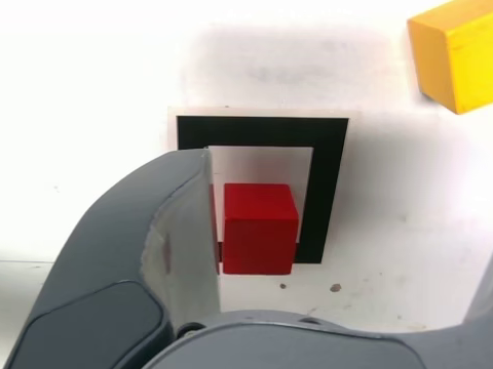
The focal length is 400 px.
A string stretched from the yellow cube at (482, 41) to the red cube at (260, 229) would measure 5.1 in.
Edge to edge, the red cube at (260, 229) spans 1.6 in.
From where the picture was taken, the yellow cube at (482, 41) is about 6.5 in away.
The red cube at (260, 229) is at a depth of 8.6 in.
